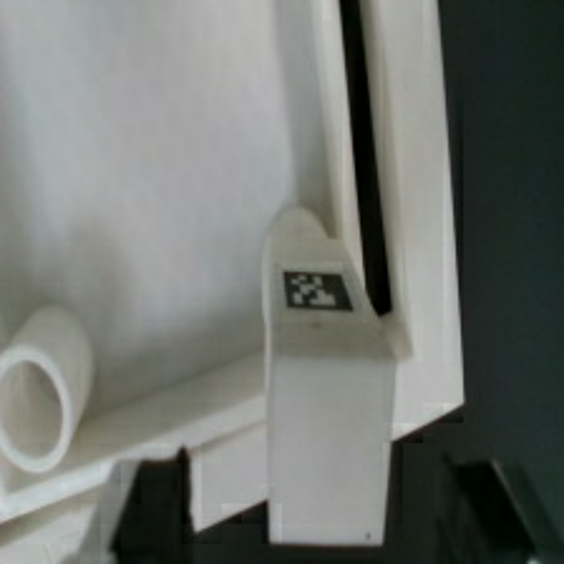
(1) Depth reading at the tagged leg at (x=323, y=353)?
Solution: 10.1cm.
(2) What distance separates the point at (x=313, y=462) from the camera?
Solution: 10.4cm.
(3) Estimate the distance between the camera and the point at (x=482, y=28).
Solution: 17.1cm.
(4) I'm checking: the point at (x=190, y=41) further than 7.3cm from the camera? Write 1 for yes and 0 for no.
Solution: 1
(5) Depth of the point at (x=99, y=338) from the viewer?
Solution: 18.4cm.
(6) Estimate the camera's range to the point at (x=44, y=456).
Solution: 16.6cm.
